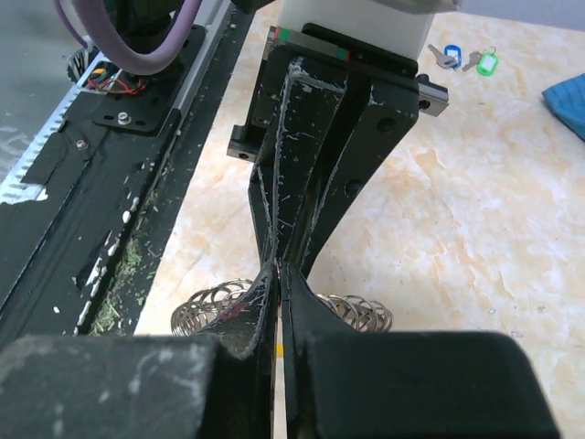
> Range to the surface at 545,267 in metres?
approximately 0.333 metres
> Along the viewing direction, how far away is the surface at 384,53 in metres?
approximately 0.137 metres
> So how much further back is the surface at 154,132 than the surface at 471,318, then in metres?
approximately 0.075 metres
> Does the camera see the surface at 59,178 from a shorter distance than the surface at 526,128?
yep
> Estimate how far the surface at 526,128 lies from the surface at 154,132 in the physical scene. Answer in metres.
approximately 0.434 metres
